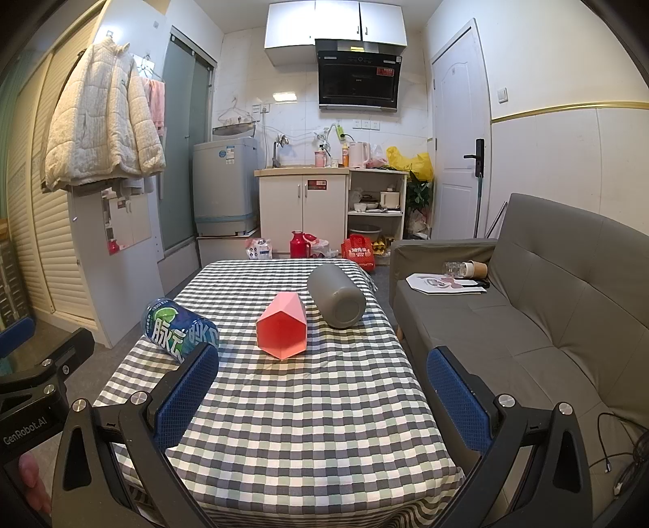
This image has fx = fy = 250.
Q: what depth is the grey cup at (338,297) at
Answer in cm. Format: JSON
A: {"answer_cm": 34.8}
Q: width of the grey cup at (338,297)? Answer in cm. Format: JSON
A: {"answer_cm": 6.4}
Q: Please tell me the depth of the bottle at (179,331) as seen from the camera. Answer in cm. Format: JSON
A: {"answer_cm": 24.6}
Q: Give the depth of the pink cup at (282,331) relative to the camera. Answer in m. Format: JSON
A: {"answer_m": 0.296}
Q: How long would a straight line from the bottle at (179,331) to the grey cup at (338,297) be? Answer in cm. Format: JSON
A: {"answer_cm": 21.4}
